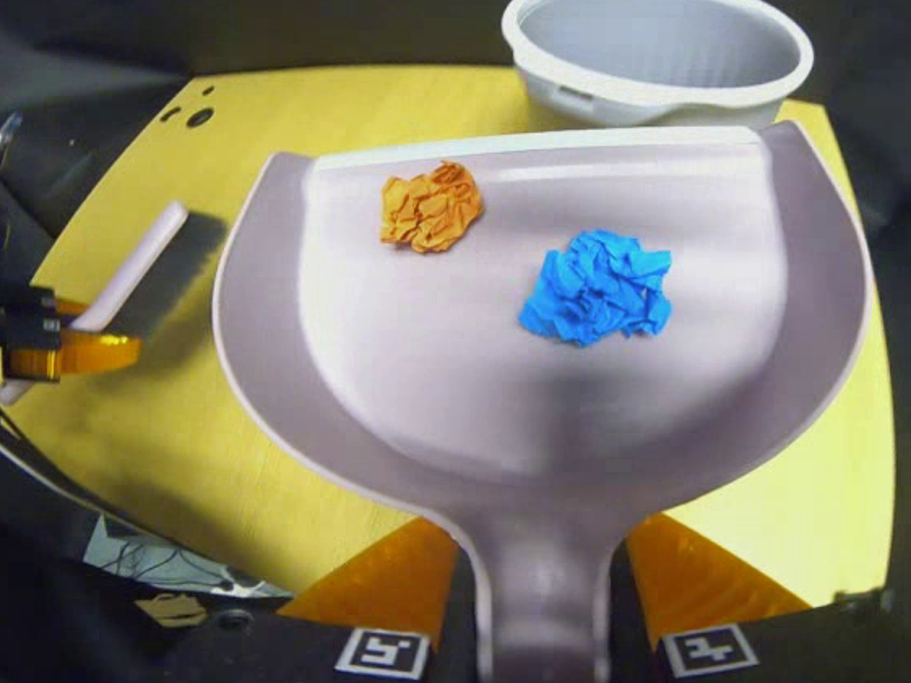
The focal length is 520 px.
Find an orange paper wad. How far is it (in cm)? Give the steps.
Pixel: (431, 201)
Edges: (384, 223), (480, 196)
Apparent size = sqrt((480 - 384)**2 + (223 - 196)**2) = 100 px
Physical size ~ 3.9 cm
Depth = focal length * physical size / apparent size = 520 * 3.9 / 100 = 20.3 cm
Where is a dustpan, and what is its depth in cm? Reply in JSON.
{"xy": [523, 437], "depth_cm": 16.1}
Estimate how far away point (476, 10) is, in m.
0.547
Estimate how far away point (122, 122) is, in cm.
71.3
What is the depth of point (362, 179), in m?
0.213
